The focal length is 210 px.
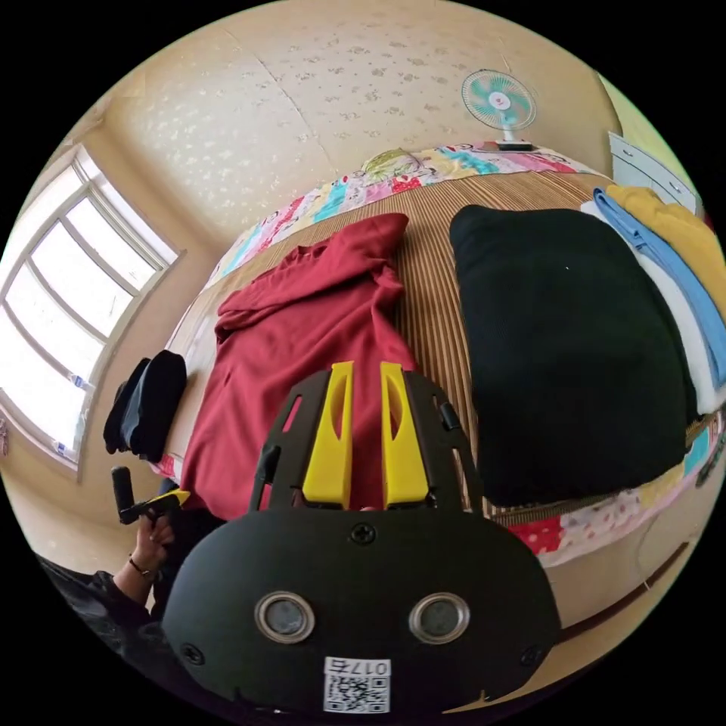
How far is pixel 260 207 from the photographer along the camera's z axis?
127.9 cm

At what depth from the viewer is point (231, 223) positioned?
1374 mm

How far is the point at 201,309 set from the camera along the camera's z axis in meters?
0.859

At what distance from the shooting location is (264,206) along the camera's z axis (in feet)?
4.167

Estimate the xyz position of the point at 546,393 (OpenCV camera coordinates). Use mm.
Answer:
(140, 19, 127)

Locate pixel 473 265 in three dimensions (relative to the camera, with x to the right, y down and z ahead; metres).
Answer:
(0.145, -0.136, 0.240)

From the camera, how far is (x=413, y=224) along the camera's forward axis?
44.9cm

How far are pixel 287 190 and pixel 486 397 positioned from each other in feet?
5.951

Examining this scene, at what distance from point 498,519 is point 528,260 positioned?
0.923 ft

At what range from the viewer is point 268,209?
1301 mm

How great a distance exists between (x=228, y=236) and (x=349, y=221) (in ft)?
5.451

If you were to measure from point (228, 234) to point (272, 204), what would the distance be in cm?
57.2

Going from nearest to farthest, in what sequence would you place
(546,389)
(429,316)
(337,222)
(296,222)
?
(546,389), (429,316), (337,222), (296,222)

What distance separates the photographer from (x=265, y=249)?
2.780 feet

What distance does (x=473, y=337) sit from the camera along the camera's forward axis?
0.210 metres

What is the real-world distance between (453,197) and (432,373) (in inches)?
22.31

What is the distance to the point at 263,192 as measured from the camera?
1.168 m

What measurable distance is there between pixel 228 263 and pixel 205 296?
0.905ft

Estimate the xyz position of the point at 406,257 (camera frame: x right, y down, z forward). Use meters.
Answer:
(0.084, -0.224, 0.387)

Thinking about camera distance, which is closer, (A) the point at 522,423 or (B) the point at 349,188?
(A) the point at 522,423

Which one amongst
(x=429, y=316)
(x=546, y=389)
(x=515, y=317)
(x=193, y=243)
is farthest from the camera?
(x=193, y=243)

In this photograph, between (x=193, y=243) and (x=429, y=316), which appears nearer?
(x=429, y=316)

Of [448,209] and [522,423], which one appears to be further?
[448,209]
